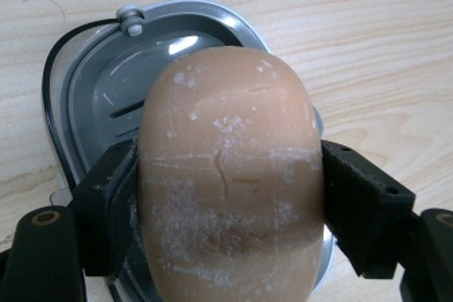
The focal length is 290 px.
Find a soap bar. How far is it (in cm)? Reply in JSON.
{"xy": [231, 170], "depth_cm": 7.8}
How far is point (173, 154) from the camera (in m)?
0.080
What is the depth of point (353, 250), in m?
0.077
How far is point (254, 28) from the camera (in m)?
0.174
